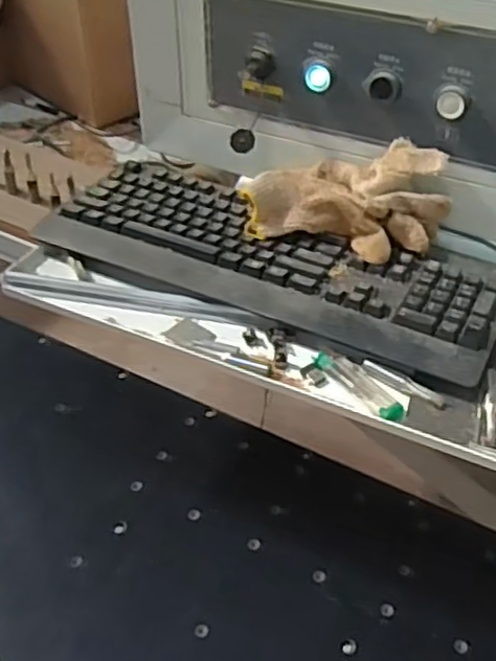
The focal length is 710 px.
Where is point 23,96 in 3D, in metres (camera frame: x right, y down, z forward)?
(-0.342, -0.359, 1.099)

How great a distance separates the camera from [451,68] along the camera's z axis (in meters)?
0.604

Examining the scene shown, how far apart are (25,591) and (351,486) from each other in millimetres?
336

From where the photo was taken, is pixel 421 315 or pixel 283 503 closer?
pixel 421 315

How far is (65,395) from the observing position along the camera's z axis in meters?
0.875

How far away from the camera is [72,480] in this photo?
78.3 cm

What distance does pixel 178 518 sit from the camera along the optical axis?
743mm

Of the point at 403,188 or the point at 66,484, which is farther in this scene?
the point at 66,484

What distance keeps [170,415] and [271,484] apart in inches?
5.84

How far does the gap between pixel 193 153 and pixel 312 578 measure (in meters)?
0.467

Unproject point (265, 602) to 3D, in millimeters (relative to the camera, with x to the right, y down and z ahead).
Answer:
(17, 255, 679)

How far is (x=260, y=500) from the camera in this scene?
759 mm

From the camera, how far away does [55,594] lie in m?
0.690

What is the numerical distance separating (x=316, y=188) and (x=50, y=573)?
1.464 ft

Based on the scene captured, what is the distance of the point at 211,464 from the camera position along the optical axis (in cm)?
79.2

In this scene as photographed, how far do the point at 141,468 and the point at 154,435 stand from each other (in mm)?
43

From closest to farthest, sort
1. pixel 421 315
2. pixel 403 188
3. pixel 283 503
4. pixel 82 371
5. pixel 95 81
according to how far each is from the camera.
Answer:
pixel 421 315
pixel 403 188
pixel 283 503
pixel 82 371
pixel 95 81

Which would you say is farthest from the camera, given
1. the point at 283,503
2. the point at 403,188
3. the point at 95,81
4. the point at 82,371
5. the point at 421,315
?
the point at 95,81

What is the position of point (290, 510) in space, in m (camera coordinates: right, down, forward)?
(0.045, 0.188, 0.750)

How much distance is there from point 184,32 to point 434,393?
43.2 centimetres

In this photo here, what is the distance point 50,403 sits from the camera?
0.869 meters

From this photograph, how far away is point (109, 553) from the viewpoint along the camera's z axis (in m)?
0.717

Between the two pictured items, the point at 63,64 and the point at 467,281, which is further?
the point at 63,64
